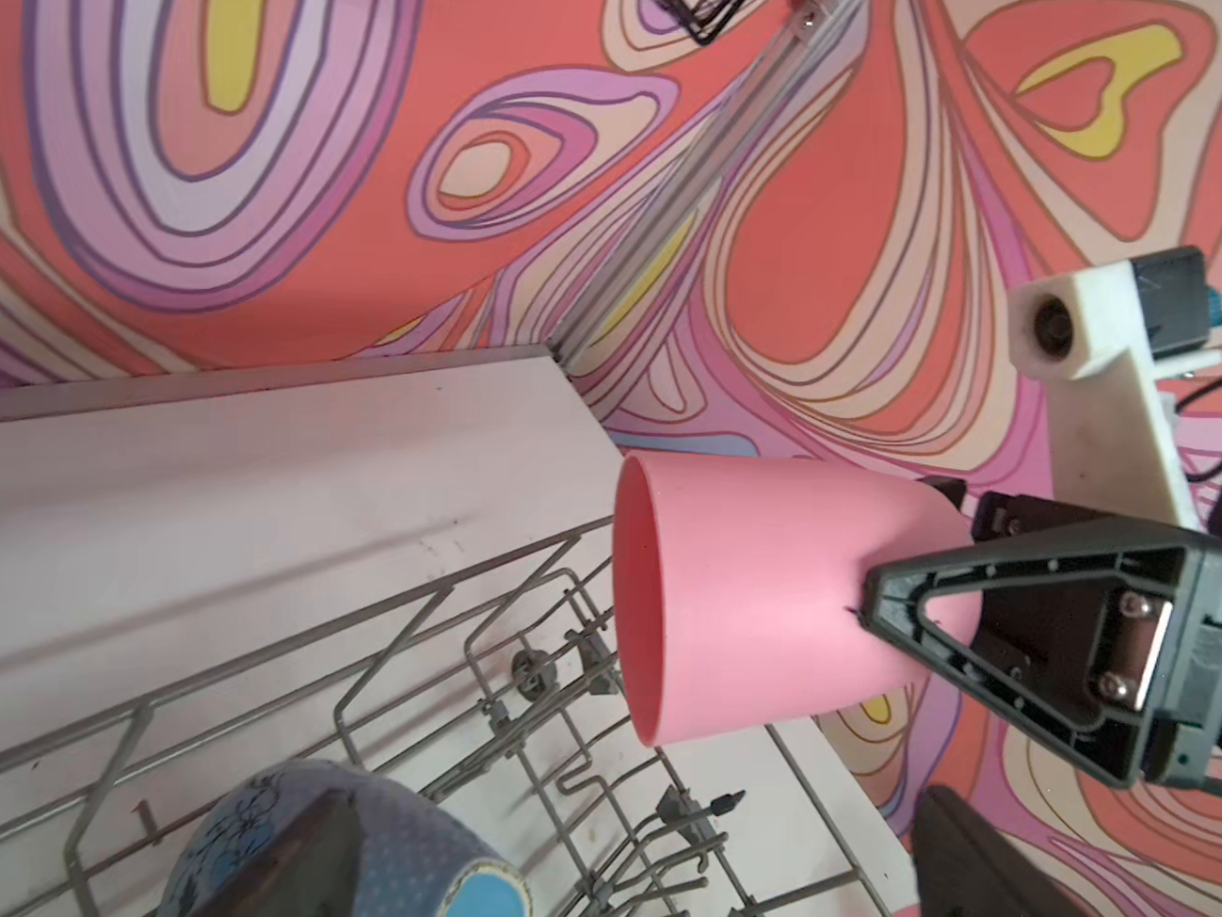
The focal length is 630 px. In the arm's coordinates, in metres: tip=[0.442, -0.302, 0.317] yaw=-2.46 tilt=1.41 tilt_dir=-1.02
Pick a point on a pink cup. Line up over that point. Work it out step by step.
Pink cup: at (747, 541)
Going straight down, the gripper lands: below the image
Error right in the image: about 0.037 m
Error up in the image: about 0.078 m
Image right, in the arm's axes = (cos(yaw), sin(yaw)) = (cos(-2.46), sin(-2.46)) = (-0.777, -0.630)
Image up, in the arm's axes = (-sin(yaw), cos(yaw)) = (0.630, -0.777)
Move = error right * image right + error up * image up = 0.037 * (-0.777, -0.630) + 0.078 * (0.630, -0.777) = (0.020, -0.084) m
Target = tip + move = (0.442, -0.302) + (0.020, -0.084) = (0.462, -0.386) m
Distance to move = sqrt(0.020^2 + (-0.084)^2) = 0.086 m
Lined up before moving (within 0.02 m)? 0.086 >= 0.02, so no
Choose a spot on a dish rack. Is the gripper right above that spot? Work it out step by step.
Dish rack: at (490, 718)
Going straight down, the gripper lands: below the image
Error right in the image: about 0.108 m
Error up in the image: about 0.193 m
Image right, in the arm's axes = (cos(yaw), sin(yaw)) = (cos(-2.46), sin(-2.46)) = (-0.777, -0.630)
Image up, in the arm's axes = (-sin(yaw), cos(yaw)) = (0.630, -0.777)
Move = error right * image right + error up * image up = 0.108 * (-0.777, -0.630) + 0.193 * (0.630, -0.777) = (0.038, -0.218) m
Target = tip + move = (0.442, -0.302) + (0.038, -0.218) = (0.480, -0.520) m
Distance to move = sqrt(0.038^2 + (-0.218)^2) = 0.221 m
Lined up (within 0.02 m)? 0.221 >= 0.02, so no
